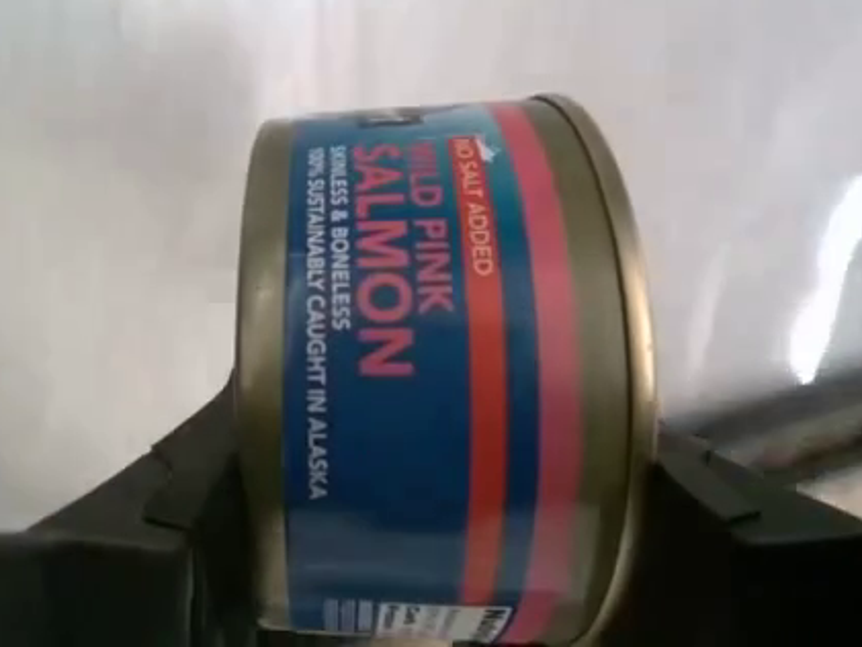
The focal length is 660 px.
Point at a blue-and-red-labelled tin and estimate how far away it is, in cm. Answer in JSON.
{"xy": [449, 410], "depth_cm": 7.0}
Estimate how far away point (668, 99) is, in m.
0.268
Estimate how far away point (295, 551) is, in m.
0.073
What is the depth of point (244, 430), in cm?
7.1
